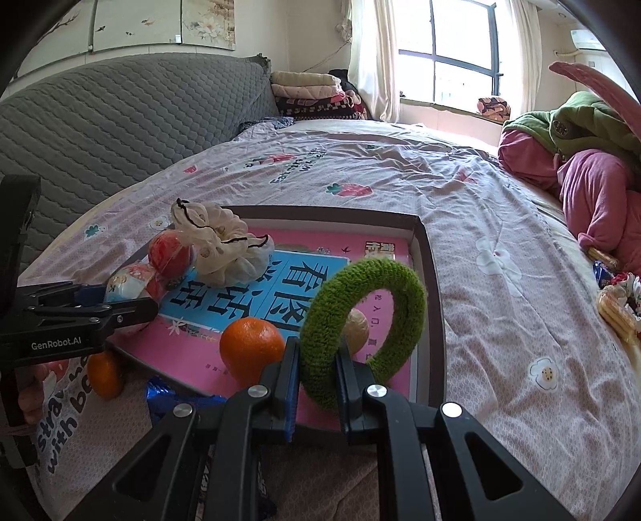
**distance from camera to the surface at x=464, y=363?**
about 143 mm

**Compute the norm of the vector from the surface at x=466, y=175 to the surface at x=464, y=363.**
about 483 mm

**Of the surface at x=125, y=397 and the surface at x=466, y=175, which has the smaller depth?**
the surface at x=125, y=397

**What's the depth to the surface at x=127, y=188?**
about 596 mm

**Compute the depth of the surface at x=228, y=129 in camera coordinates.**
about 1061 mm

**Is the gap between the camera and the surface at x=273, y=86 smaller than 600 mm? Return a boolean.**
false

